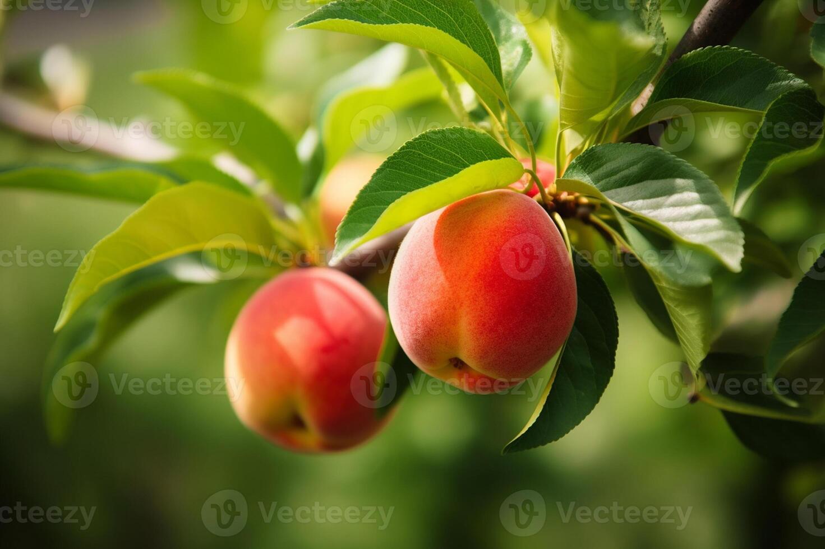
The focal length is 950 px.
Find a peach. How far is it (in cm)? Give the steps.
Pixel: (483, 292)
Endpoints: (453, 384), (516, 193)
Span in the image = √((516 - 453)² + (384 - 193)²) = 201 px
True span ≈ 6.5 cm
Distance = focal length · true span / span in the image = 950 · 6.5 / 201 = 30.7 cm
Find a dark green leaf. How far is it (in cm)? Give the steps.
Pixel: (576, 365)
Endpoints: (548, 442), (605, 284)
Span in the image = √((605 - 548)² + (442 - 284)²) = 168 px
True span ≈ 6.0 cm
Distance = focal length · true span / span in the image = 950 · 6.0 / 168 = 33.9 cm
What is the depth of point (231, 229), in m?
0.423
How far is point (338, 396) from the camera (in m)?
0.409
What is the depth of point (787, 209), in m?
0.492
